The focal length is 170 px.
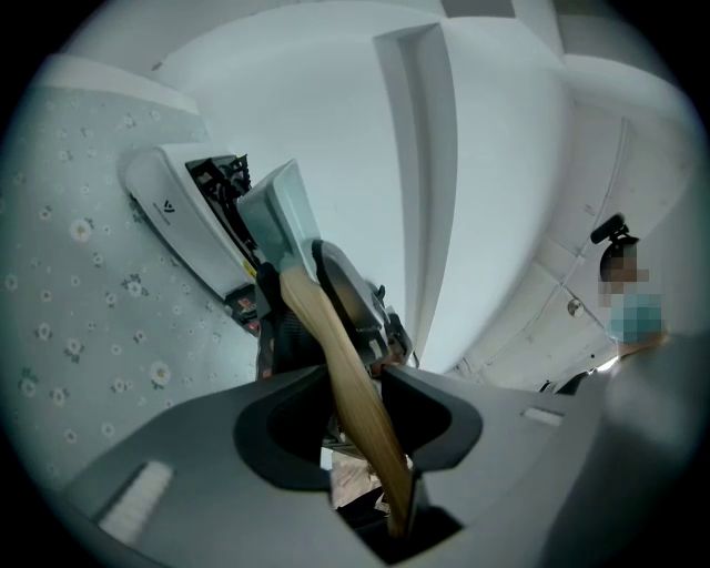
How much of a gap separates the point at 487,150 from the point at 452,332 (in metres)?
1.683

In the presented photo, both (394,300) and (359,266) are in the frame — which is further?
(394,300)

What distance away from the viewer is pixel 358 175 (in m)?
0.546

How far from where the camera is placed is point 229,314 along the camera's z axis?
9.13 inches

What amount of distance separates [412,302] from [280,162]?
1.155m

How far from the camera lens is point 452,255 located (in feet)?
2.534

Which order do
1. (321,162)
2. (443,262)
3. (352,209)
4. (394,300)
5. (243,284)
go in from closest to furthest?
(243,284)
(321,162)
(352,209)
(443,262)
(394,300)

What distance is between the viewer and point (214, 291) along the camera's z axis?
20.3 centimetres

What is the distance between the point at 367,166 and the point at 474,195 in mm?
464

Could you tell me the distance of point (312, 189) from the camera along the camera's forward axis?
1.729 ft

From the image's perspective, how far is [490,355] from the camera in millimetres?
2717

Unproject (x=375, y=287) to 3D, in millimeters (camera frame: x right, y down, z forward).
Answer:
(123, 27, 968)

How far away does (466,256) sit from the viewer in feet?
2.739

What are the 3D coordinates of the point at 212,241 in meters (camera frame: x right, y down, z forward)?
(-0.163, -0.048, 0.156)

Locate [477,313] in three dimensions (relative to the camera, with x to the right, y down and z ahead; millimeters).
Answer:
(1382, 339, 1624)

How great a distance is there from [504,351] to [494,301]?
1701 mm

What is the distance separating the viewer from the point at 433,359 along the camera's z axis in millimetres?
2234

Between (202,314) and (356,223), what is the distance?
611 millimetres

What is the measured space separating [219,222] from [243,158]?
214 millimetres

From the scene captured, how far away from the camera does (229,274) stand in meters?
0.189

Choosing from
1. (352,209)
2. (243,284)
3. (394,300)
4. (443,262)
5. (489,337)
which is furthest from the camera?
(489,337)

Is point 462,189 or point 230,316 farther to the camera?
point 462,189

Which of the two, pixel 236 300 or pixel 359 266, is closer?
pixel 236 300
